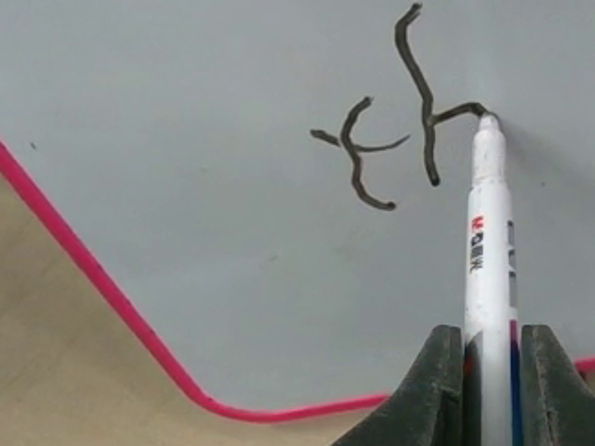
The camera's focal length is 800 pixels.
From this vantage point, how far off is pixel <21, 327> (centimetres)? Format: JSON
=> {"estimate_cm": 35.7}
Estimate the camera's range to pixel <377, 43>. [centimetres] Format: JSON
=> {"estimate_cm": 18.6}
What's the range from the camera to pixel <419, 39> (centimetres)? Format: JSON
=> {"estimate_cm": 18.3}
Calculate the distance from pixel <63, 443> to pixel <21, 327>. [centimetres] Format: JSON
=> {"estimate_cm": 5.1}
Determine the additional camera distance of pixel <269, 241> over pixel <461, 380>. [centimetres] Format: JSON
=> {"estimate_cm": 12.1}
